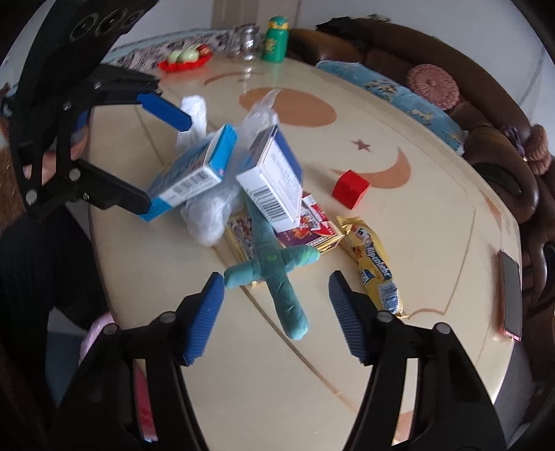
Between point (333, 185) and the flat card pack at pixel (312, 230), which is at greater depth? point (333, 185)
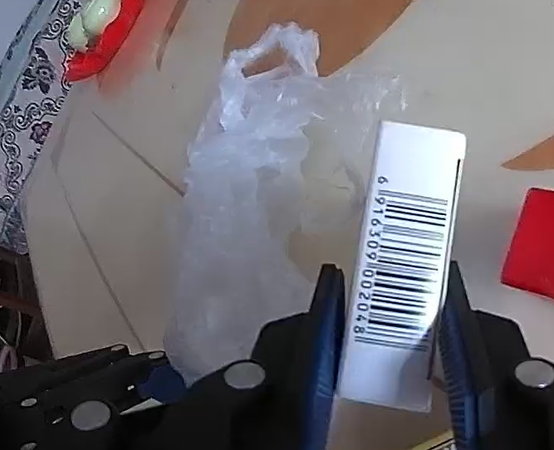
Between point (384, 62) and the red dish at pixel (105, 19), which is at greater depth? the red dish at pixel (105, 19)
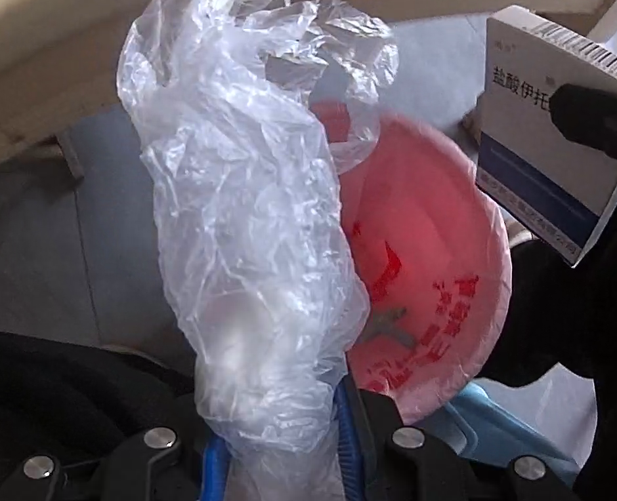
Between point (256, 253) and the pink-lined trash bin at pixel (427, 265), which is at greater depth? the pink-lined trash bin at pixel (427, 265)
